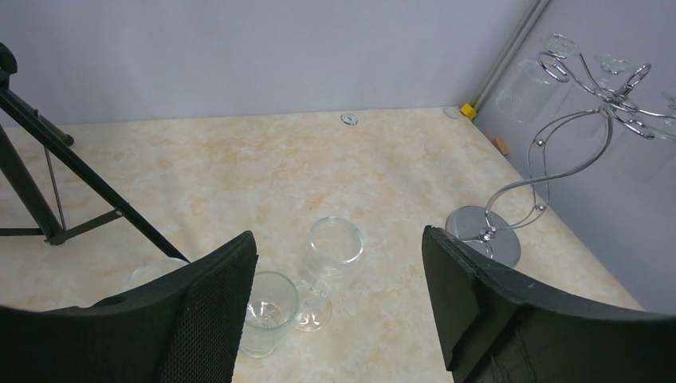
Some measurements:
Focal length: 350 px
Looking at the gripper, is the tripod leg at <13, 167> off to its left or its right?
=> left
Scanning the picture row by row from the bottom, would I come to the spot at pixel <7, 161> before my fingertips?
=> no
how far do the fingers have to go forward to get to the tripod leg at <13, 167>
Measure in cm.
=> around 15.8 cm
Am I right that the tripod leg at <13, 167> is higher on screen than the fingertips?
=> yes
